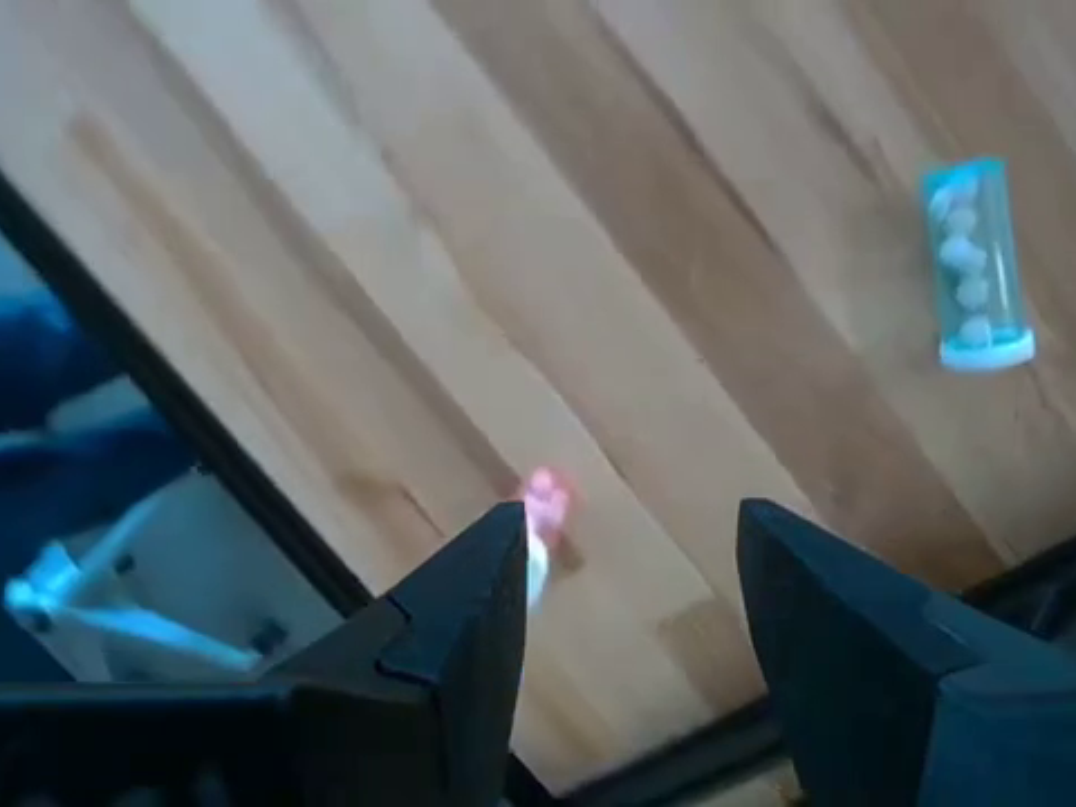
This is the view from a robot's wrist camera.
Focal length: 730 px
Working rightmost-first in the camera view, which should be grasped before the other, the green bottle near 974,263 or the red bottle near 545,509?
the green bottle

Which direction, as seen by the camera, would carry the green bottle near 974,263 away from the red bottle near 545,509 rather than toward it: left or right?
right

